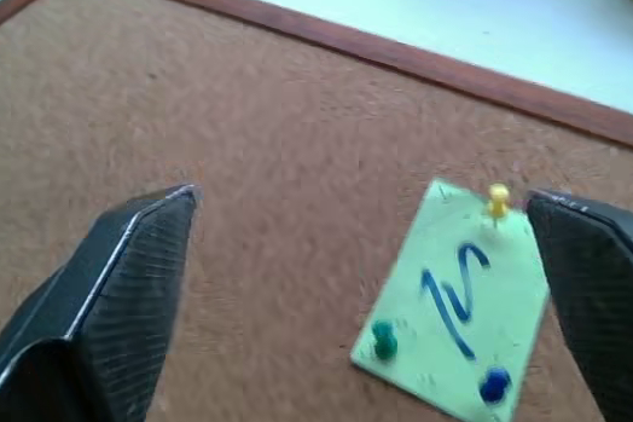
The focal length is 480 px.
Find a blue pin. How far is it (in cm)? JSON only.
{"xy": [494, 386], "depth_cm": 14.1}
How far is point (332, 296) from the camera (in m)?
0.168
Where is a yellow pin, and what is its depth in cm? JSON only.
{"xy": [497, 200], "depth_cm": 17.6}
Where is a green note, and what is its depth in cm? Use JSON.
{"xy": [459, 307], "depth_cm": 15.9}
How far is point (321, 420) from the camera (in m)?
0.145
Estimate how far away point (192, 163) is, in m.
0.213
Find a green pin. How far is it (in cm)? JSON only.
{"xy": [383, 344], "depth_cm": 15.2}
